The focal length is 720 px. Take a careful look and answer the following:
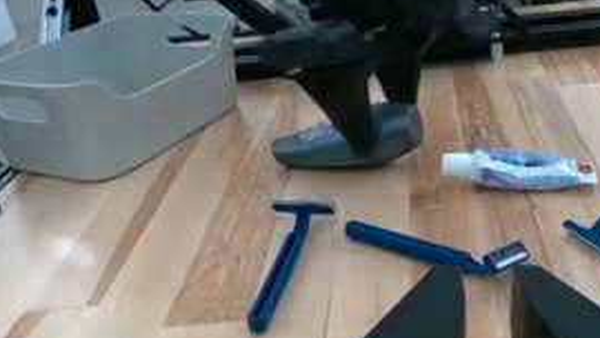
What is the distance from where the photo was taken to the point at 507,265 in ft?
1.24

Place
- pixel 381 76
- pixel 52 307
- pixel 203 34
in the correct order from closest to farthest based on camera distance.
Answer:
pixel 52 307, pixel 381 76, pixel 203 34

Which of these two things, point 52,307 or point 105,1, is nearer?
point 52,307

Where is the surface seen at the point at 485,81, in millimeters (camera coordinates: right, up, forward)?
(174, 82, 657)

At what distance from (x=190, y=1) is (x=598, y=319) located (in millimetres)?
768

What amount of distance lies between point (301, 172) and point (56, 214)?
0.577 feet

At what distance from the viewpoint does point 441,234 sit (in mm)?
433

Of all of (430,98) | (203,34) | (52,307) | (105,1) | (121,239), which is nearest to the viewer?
(52,307)

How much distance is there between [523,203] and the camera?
44.8cm

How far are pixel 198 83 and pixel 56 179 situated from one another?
135 millimetres

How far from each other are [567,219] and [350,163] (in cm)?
17.0

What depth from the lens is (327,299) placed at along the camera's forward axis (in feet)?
1.29

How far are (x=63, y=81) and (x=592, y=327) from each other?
2.140 ft

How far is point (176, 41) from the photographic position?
2.393 ft

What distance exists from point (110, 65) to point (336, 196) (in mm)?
313

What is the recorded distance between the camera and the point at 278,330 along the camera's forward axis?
1.242 ft

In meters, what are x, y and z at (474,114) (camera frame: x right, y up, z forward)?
(0.147, 0.046, 0.590)

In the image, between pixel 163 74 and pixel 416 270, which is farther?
pixel 163 74

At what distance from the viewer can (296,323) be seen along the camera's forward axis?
381mm

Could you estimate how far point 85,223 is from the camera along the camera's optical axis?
530 millimetres

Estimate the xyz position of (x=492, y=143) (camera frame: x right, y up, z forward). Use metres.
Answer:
(0.147, 0.019, 0.535)

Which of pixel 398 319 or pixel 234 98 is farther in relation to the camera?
pixel 234 98

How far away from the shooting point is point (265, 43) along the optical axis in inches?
17.57
